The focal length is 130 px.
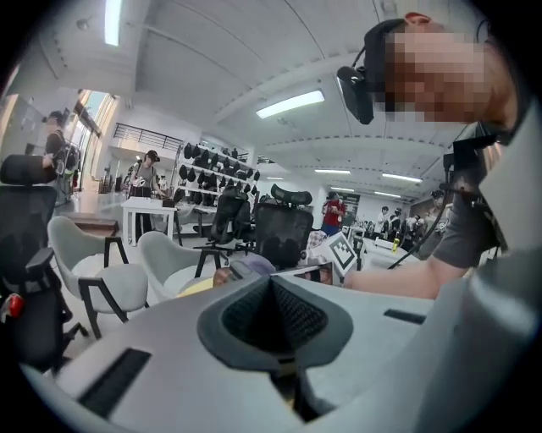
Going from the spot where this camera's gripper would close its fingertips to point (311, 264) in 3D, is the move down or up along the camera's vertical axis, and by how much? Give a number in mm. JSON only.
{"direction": "down", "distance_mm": 49}

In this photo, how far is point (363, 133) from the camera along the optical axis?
214.0 cm

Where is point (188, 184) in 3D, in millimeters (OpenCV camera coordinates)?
(-1553, -543, 2187)

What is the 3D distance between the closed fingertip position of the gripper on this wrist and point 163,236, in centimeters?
74.4

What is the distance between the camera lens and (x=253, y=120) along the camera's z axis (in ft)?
8.815

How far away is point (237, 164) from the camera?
112.90 inches

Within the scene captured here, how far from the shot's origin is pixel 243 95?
1.824 m

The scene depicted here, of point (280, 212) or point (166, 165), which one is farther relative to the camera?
point (166, 165)

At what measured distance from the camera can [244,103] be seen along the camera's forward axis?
1900 millimetres

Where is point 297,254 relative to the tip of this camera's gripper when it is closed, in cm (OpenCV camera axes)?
(23.1, 29.6, 92.8)

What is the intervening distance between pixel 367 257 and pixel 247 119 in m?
3.500

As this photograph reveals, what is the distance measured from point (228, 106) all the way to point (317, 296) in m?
3.240

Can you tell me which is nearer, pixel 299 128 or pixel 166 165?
pixel 299 128

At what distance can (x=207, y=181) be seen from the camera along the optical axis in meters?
2.474

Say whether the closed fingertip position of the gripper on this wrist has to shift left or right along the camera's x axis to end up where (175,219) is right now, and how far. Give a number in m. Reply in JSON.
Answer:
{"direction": "left", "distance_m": 1.252}

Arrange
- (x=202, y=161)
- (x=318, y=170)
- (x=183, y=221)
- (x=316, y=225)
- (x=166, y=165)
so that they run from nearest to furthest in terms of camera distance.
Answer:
1. (x=183, y=221)
2. (x=202, y=161)
3. (x=318, y=170)
4. (x=316, y=225)
5. (x=166, y=165)

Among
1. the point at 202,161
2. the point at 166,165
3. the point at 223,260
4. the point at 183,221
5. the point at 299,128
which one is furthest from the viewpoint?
the point at 166,165

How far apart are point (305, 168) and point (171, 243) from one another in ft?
16.370

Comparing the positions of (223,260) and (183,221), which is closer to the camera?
(183,221)

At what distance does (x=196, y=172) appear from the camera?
7.376 feet

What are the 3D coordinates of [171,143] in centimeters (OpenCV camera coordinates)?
(-580.9, -414.9, 593.0)

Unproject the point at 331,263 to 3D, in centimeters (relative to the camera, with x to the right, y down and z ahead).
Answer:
(10.9, 8.9, 20.4)

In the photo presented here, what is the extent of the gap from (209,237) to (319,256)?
1.764m

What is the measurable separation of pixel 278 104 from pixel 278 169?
3.265m

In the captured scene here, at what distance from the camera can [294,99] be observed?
1.425 metres

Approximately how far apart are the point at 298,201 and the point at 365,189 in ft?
17.413

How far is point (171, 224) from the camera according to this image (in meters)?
1.283
